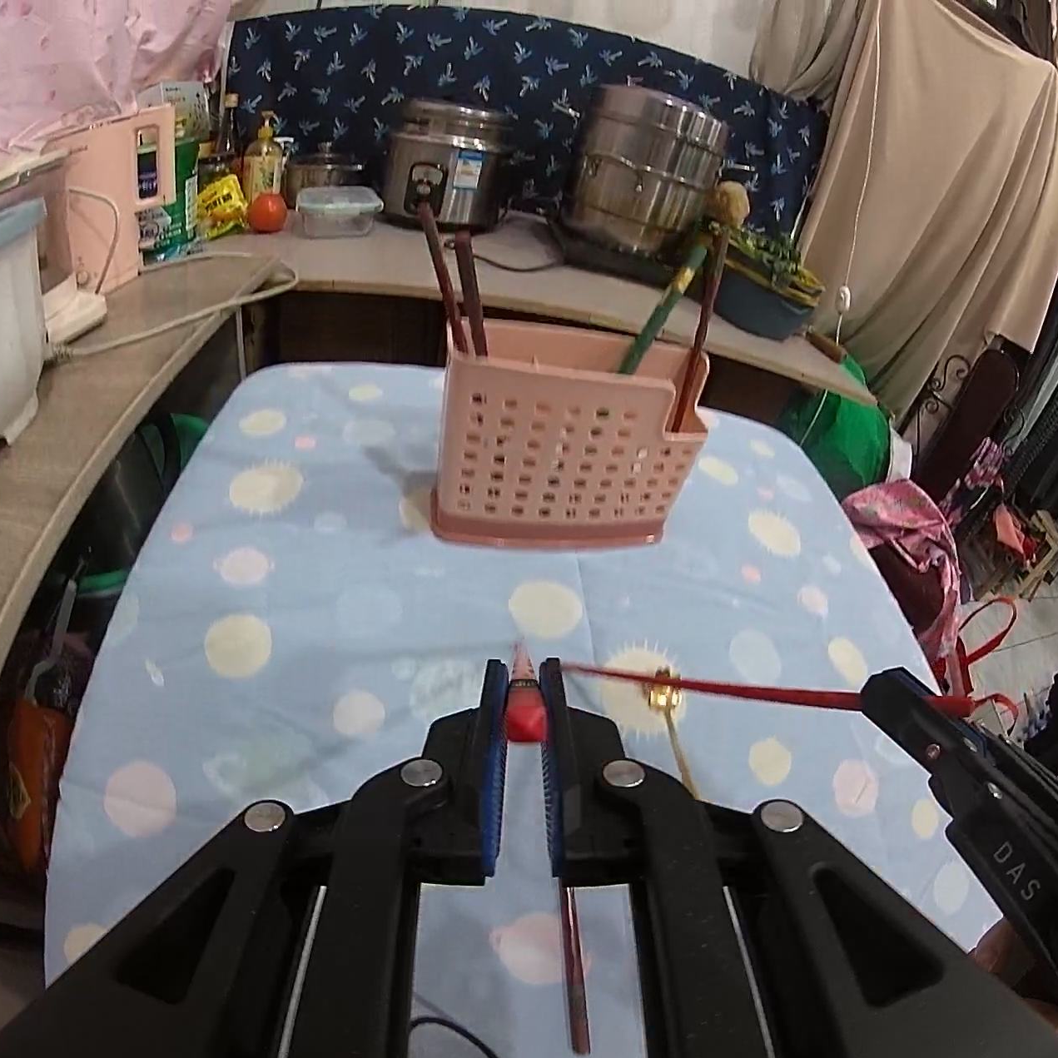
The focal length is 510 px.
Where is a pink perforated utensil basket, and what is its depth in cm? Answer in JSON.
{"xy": [556, 449], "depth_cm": 32.0}
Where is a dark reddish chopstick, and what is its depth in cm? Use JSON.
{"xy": [464, 250], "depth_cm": 20.8}
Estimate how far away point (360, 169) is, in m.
0.855
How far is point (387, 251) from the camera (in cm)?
70.4
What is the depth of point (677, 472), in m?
0.362
